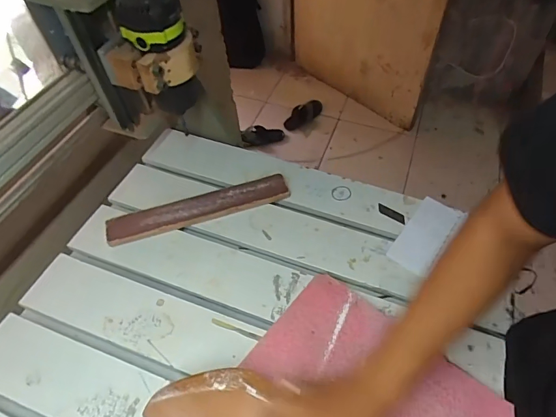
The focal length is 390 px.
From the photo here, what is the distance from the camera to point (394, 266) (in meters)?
0.618

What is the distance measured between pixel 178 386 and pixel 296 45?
6.370 ft

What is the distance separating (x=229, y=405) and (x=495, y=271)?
331 millimetres

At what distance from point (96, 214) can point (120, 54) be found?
11.61 inches

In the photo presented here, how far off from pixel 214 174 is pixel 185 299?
237 millimetres

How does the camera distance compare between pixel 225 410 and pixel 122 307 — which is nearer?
pixel 225 410

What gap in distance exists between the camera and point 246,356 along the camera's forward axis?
0.553m

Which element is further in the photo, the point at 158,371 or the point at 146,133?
the point at 146,133

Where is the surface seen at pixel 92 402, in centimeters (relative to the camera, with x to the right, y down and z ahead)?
(-23.3, 24.6, 53.3)

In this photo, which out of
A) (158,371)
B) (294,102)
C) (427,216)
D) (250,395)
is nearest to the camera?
(250,395)

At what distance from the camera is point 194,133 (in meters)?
0.801

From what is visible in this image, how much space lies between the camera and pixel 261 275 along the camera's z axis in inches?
24.52

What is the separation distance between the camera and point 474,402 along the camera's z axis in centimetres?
49.0

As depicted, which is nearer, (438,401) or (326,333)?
(438,401)

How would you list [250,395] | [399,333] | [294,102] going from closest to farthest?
[399,333] → [250,395] → [294,102]

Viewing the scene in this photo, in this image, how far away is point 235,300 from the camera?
0.602 m

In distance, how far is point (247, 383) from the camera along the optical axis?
19.15 inches

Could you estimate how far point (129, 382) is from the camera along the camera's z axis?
543 mm

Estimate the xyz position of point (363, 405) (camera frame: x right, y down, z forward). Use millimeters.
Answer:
(91, 208, 419)

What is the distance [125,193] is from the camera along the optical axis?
732 mm

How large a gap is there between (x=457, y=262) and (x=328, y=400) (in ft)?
0.662

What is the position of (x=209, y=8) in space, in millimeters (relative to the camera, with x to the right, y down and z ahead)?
(-202, -598, 1167)

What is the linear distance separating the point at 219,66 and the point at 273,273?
972mm
